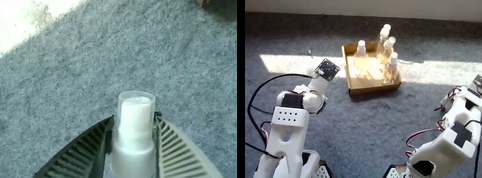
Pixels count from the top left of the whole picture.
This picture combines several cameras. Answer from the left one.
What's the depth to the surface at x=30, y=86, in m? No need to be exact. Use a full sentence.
From the viewpoint of this photo, the surface at x=30, y=86 is 0.23 m away.
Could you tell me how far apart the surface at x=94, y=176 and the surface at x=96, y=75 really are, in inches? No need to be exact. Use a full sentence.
As the crow flies, the surface at x=94, y=176 to the surface at x=96, y=75 is 5 in.
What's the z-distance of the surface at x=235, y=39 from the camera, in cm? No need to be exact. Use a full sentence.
Along the camera's viewing axis, the surface at x=235, y=39 is 17 cm out.
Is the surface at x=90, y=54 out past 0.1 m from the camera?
yep
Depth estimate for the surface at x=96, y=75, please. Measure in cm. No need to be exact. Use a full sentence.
The z-distance from the camera to the surface at x=96, y=75 is 21 cm.
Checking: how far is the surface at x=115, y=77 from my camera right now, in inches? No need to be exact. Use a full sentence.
Along the camera's viewing axis, the surface at x=115, y=77 is 8 in out.
